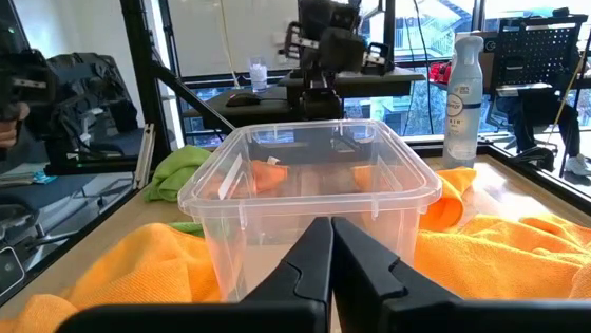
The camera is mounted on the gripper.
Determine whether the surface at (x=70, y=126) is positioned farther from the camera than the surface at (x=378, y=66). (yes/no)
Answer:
no
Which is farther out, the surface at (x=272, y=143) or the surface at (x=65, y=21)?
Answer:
surface at (x=65, y=21)
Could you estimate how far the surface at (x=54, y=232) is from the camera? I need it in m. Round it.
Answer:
2.1
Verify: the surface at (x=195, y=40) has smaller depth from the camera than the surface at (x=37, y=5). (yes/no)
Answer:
no
